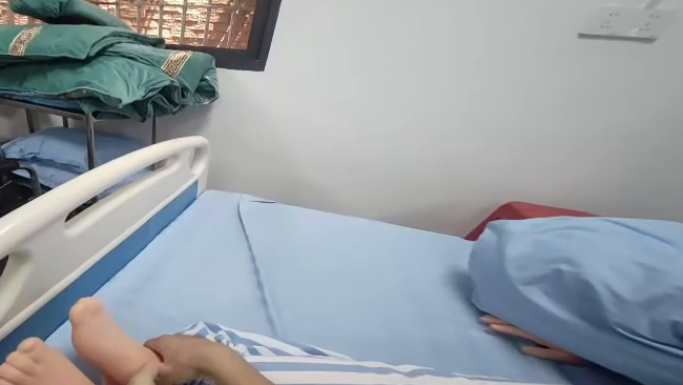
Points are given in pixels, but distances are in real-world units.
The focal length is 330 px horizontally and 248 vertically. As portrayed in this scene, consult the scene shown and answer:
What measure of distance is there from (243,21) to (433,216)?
5.723 ft

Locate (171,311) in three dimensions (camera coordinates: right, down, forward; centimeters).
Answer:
(-27.2, 27.1, 50.1)

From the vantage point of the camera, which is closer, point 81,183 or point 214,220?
point 81,183

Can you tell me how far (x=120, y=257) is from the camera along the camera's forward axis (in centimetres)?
51.0

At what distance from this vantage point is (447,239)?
1.087m

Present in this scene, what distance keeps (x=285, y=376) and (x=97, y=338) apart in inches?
9.01

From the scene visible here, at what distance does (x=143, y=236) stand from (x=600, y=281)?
28.18 inches

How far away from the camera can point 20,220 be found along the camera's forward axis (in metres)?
0.255

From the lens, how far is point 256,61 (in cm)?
120.6

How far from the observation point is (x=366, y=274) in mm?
779

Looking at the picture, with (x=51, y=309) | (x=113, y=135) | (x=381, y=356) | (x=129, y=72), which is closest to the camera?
(x=51, y=309)

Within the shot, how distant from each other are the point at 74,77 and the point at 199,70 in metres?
0.429

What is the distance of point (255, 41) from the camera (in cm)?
119.5

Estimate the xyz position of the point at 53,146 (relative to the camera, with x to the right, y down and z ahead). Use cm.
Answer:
(-116.1, -26.1, 103.6)

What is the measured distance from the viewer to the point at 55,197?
1.002ft

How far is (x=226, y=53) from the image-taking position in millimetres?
1228

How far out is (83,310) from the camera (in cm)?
28.1

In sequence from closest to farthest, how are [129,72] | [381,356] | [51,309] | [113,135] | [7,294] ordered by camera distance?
1. [7,294]
2. [51,309]
3. [381,356]
4. [129,72]
5. [113,135]

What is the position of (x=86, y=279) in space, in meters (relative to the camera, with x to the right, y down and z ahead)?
(-0.378, 0.186, 0.409)

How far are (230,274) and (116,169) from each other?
359mm

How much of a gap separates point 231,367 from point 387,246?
0.642m

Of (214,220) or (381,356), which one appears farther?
(214,220)

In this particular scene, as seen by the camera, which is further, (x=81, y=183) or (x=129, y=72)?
(x=129, y=72)
